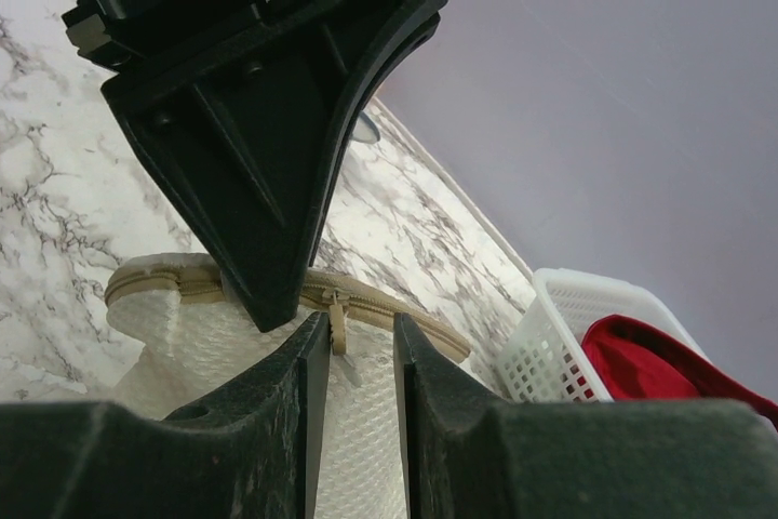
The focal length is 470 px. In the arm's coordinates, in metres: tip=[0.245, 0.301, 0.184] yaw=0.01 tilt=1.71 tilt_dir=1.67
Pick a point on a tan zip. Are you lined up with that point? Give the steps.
Tan zip: at (337, 294)
Spot straight below the gripper: (190, 510)
Gap right in the picture ≈ -0.005 m, ignoring height (the point only appears right of the landing spot because of the viewpoint)
Gap up in the picture ≈ 0.015 m
Picture right, in the arm's axes = (cos(yaw), sin(yaw)) = (cos(0.01), sin(0.01)) = (1.000, 0.010)
Picture up, in the arm's axes = (-sin(yaw), cos(yaw)) = (-0.010, 1.000)
Move = gap right × picture right + gap up × picture up = -0.005 × (1.000, 0.010) + 0.015 × (-0.010, 1.000) = (-0.005, 0.015) m
New position = tip + move = (0.245, 0.301) + (-0.005, 0.015) = (0.240, 0.316) m
Length of the move = √((-0.005)² + 0.015²) = 0.016 m
Lined up (within 0.02 m)? 0.016 < 0.02, so yes
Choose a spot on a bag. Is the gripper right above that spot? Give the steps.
Bag: at (175, 308)
Spot straight below the gripper: (190, 510)
Gap right in the picture ≈ -0.051 m
Gap up in the picture ≈ 0.011 m
Picture right, in the arm's axes = (cos(yaw), sin(yaw)) = (cos(0.01), sin(0.01)) = (1.000, 0.010)
Picture up, in the arm's axes = (-sin(yaw), cos(yaw)) = (-0.010, 1.000)
Move = gap right × picture right + gap up × picture up = -0.051 × (1.000, 0.010) + 0.011 × (-0.010, 1.000) = (-0.051, 0.010) m
New position = tip + move = (0.245, 0.301) + (-0.051, 0.010) = (0.194, 0.311) m
Length of the move = √((-0.051)² + 0.010²) = 0.052 m
Lined up (within 0.02 m)? 0.052 ≥ 0.02, so no
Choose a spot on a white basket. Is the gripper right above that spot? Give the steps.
White basket: at (544, 368)
Spot straight below the gripper: (190, 510)
Gap right in the picture ≈ 0.243 m
Gap up in the picture ≈ 0.144 m
Picture right, in the arm's axes = (cos(yaw), sin(yaw)) = (cos(0.01), sin(0.01)) = (1.000, 0.010)
Picture up, in the arm's axes = (-sin(yaw), cos(yaw)) = (-0.010, 1.000)
Move = gap right × picture right + gap up × picture up = 0.243 × (1.000, 0.010) + 0.144 × (-0.010, 1.000) = (0.242, 0.146) m
New position = tip + move = (0.245, 0.301) + (0.242, 0.146) = (0.487, 0.447) m
Length of the move = √(0.242² + 0.146²) = 0.283 m
Lined up (within 0.02 m)? 0.283 ≥ 0.02, so no
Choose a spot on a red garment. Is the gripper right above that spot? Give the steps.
Red garment: at (648, 367)
Spot straight below the gripper: (190, 510)
Gap right in the picture ≈ 0.292 m
Gap up in the picture ≈ 0.124 m
Picture right, in the arm's axes = (cos(yaw), sin(yaw)) = (cos(0.01), sin(0.01)) = (1.000, 0.010)
Picture up, in the arm's axes = (-sin(yaw), cos(yaw)) = (-0.010, 1.000)
Move = gap right × picture right + gap up × picture up = 0.292 × (1.000, 0.010) + 0.124 × (-0.010, 1.000) = (0.291, 0.127) m
New position = tip + move = (0.245, 0.301) + (0.291, 0.127) = (0.536, 0.428) m
Length of the move = √(0.291² + 0.127²) = 0.318 m
Lined up (within 0.02 m)? 0.318 ≥ 0.02, so no
